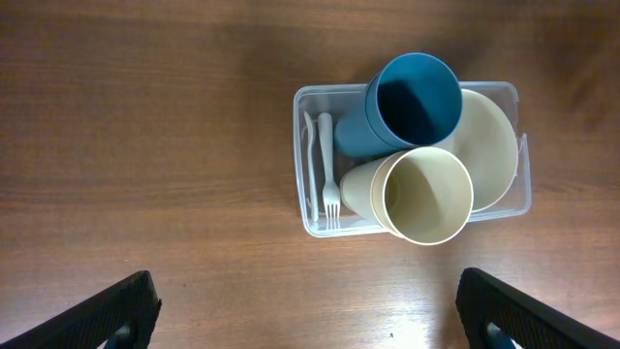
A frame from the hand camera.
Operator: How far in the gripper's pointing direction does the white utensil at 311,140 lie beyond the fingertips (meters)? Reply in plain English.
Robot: Along the gripper's pointing direction, the white utensil at 311,140 lies ahead of the fingertips by 0.374 meters.
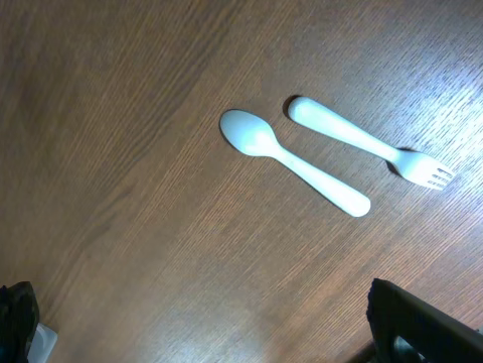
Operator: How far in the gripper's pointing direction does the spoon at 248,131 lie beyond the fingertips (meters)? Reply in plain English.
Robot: Along the gripper's pointing direction, the spoon at 248,131 lies ahead of the fingertips by 0.203 meters.
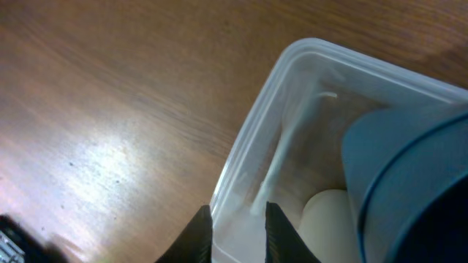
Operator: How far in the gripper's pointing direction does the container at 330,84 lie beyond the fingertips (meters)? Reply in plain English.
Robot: Along the gripper's pointing direction, the container at 330,84 lies ahead of the fingertips by 0.164 meters.
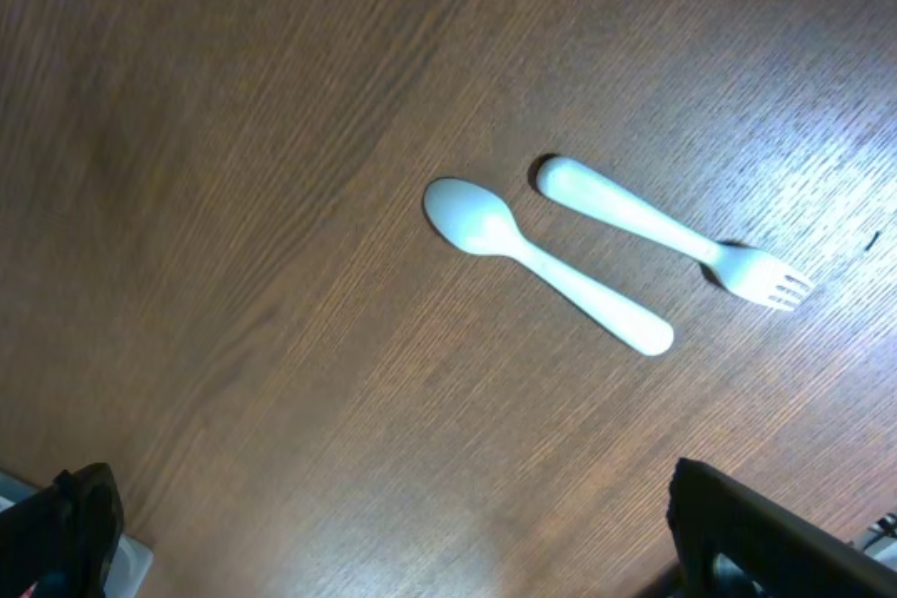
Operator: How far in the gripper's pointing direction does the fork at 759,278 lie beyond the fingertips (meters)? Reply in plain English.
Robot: Along the gripper's pointing direction, the fork at 759,278 lies ahead of the fingertips by 0.186 meters.
